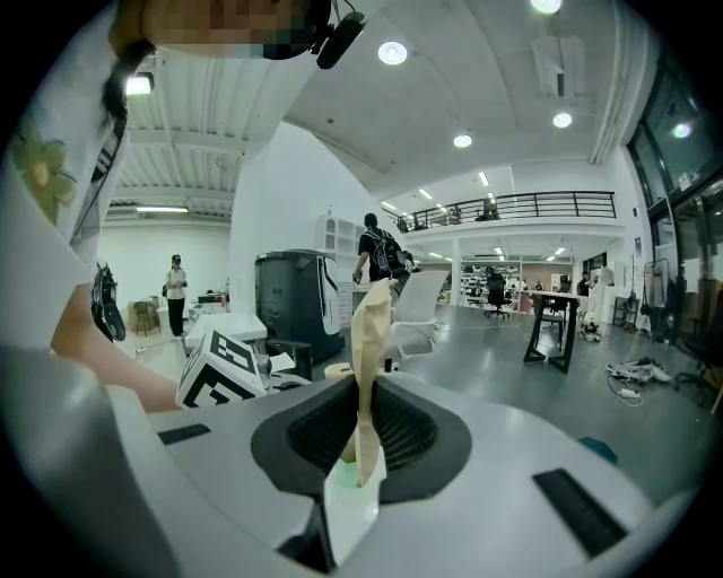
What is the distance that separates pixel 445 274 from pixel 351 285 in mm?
1801

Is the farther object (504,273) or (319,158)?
(504,273)

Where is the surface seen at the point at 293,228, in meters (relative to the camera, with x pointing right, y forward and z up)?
(-1.108, 2.432, 0.973)

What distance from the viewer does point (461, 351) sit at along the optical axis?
76.96 inches

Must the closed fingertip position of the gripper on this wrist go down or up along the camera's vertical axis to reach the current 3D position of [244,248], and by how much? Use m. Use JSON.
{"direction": "up", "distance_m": 0.476}

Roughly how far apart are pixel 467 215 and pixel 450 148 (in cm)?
231.8

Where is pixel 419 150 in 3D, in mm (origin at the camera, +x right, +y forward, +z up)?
(1851, 4670, 4779)

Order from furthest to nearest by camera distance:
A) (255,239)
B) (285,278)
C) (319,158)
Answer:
(319,158) → (255,239) → (285,278)

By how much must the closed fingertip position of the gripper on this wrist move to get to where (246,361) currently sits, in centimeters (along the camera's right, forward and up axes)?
(-12.0, 4.8, -2.3)

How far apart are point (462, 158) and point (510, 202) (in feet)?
6.992

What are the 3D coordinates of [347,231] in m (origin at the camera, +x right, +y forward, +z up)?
(-0.317, 2.966, 1.073)

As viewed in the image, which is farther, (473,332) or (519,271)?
(519,271)

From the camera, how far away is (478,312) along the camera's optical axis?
4.432m

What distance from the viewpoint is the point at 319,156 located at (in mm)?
2655

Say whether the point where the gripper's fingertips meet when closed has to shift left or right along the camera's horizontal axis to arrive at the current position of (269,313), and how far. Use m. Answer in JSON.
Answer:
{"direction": "left", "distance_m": 0.865}

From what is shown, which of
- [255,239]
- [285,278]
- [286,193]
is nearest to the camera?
[285,278]

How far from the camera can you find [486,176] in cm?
481.3

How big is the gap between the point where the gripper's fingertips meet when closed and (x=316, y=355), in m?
1.698

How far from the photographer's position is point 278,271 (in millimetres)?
1353

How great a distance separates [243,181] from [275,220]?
0.841 metres

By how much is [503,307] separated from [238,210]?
5.953 meters

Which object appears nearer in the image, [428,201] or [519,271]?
[519,271]

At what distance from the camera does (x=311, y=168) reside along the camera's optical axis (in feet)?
8.375

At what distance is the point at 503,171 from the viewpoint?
4204 millimetres

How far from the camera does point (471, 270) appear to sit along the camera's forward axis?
196.44 inches

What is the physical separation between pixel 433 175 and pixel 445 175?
455 mm

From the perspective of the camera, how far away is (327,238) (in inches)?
108.94
